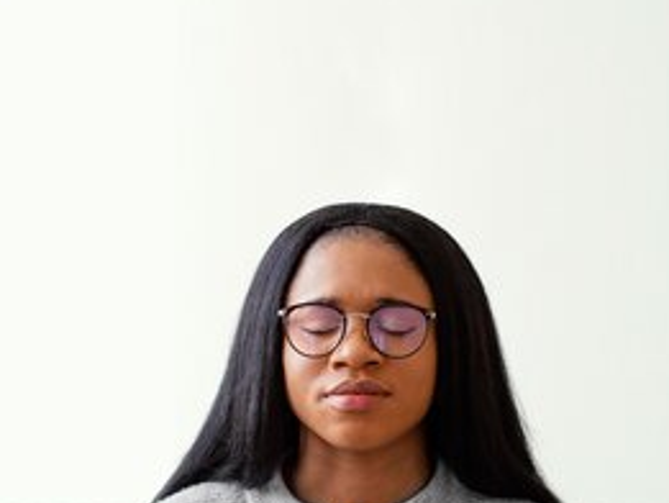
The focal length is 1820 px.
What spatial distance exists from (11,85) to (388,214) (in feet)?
4.02

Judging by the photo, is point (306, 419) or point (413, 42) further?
point (413, 42)

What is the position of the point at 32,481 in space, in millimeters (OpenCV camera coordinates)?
(-455, 345, 2738)

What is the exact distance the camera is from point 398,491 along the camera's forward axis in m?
1.71

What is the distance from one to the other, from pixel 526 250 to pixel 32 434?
0.79 m

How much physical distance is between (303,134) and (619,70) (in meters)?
0.47

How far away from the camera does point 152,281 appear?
2.73 meters

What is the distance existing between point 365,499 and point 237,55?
1.17 metres

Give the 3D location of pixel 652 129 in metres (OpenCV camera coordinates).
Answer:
(0.46, -0.18, 2.64)

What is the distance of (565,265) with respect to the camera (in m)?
2.64

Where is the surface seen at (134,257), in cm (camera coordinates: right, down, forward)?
(-30, 1, 274)

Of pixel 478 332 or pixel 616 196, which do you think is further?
pixel 616 196

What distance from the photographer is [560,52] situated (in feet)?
8.75

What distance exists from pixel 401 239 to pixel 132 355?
1.11m

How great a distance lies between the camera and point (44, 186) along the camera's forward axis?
2770mm

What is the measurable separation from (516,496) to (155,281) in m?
1.11

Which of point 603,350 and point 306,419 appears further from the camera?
point 603,350

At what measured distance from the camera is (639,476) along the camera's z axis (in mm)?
2593

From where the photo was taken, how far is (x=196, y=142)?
273 cm

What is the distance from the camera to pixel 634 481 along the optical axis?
2.59 m

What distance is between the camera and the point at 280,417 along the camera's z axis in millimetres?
1716
